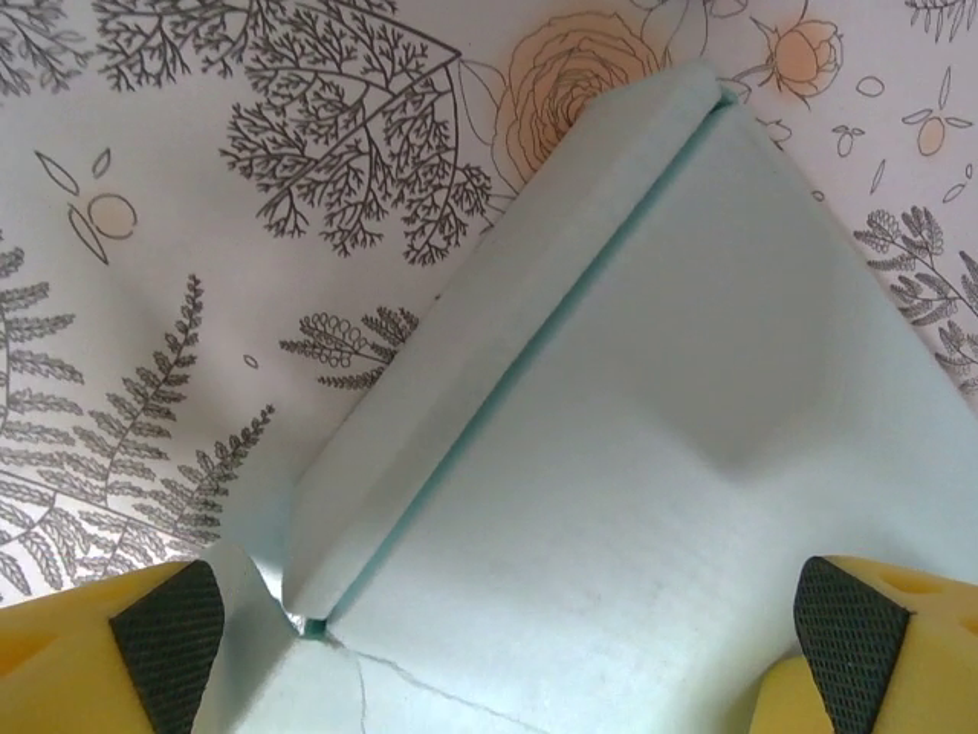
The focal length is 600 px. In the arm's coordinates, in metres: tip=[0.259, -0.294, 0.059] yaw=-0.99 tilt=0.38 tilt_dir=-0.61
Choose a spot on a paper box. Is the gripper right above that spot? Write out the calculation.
Paper box: pixel (642, 384)
Going straight down, the gripper lands at: (498, 573)
Offset right in the picture ≈ 0.024 m
Offset up in the picture ≈ 0.030 m
Picture right, in the arm's axes = (cos(yaw), sin(yaw)) = (cos(-0.99), sin(-0.99)) = (0.549, -0.836)
Picture up, in the arm's axes = (-sin(yaw), cos(yaw)) = (0.836, 0.549)
Move = offset right × picture right + offset up × picture up = 0.024 × (0.549, -0.836) + 0.030 × (0.836, 0.549) = (0.038, -0.004) m
Goal = tip + move = (0.259, -0.294) + (0.038, -0.004) = (0.297, -0.298) m
Length of the move = √(0.038² + (-0.004)²) = 0.038 m
Lined up (within 0.02 m)? 0.038 ≥ 0.02, so no
